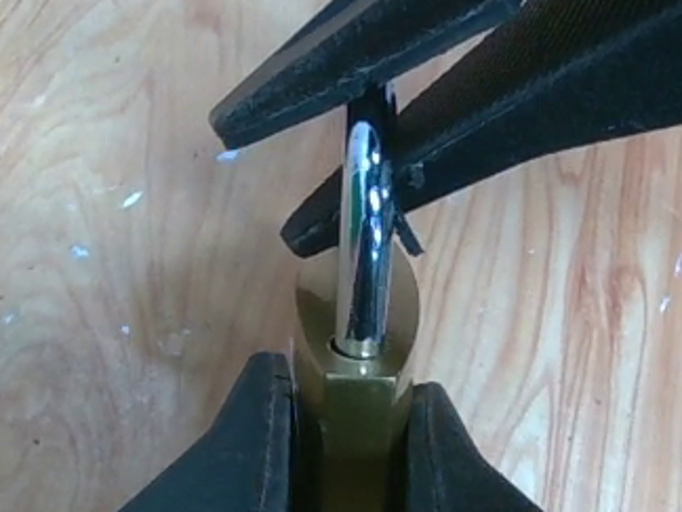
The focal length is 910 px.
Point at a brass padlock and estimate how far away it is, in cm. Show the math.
Location: (358, 285)
Edges: (296, 369), (407, 371)
Size in pixels = √((407 - 296)² + (371 - 369)²) = 111 px
Actual size ≈ 1.4 cm
Depth = focal length × actual size / size in pixels = 910 × 1.4 / 111 = 11.5 cm
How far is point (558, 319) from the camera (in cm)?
18.9
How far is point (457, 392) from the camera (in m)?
0.177
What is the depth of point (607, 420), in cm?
18.5
